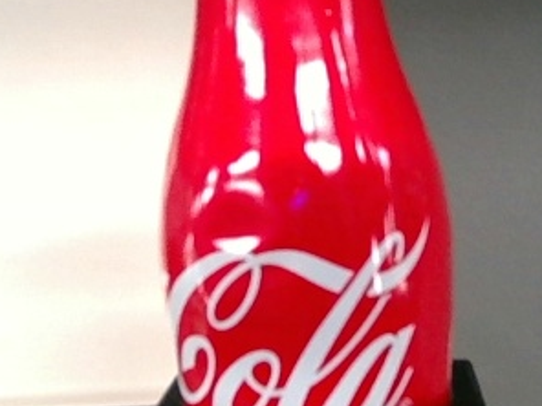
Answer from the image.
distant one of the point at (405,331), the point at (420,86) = the point at (420,86)
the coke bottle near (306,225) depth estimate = 10 centimetres
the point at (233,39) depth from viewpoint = 10 centimetres
